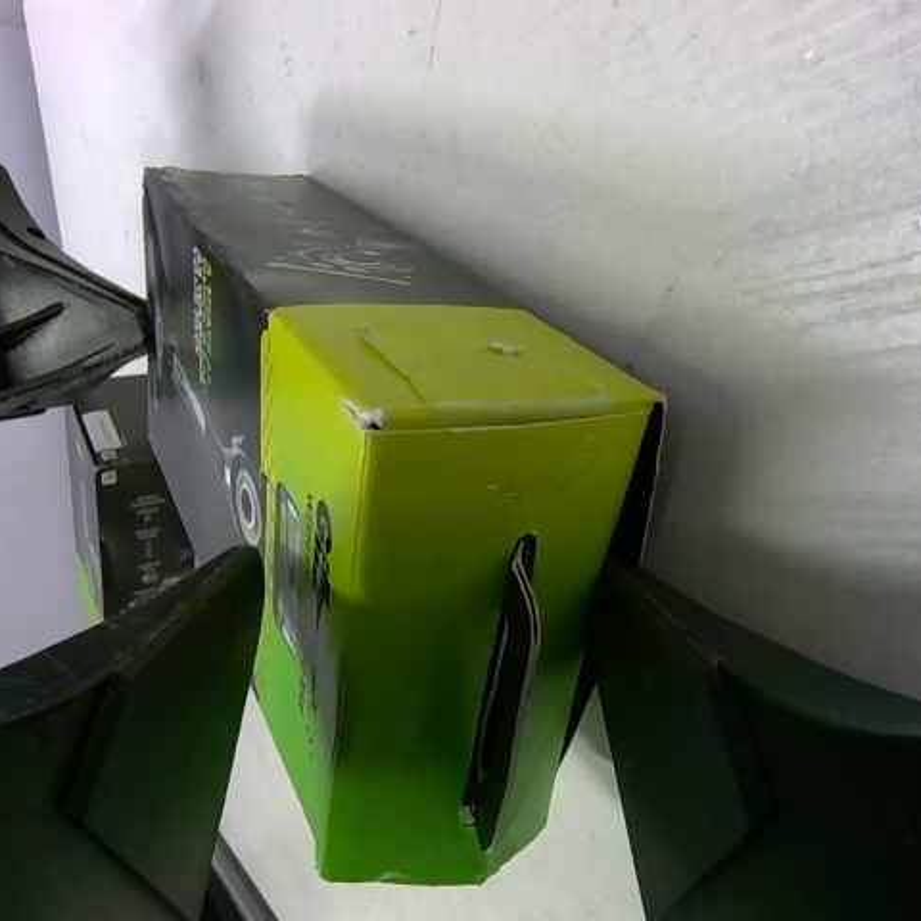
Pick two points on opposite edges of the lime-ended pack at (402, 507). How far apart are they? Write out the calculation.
True span ≈ 14.8 cm
Opposite edges: (402, 233), (402, 881)
Span in the image = 881 - 233 = 648 px
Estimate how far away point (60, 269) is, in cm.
26.5
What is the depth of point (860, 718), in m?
0.06
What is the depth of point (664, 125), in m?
0.13
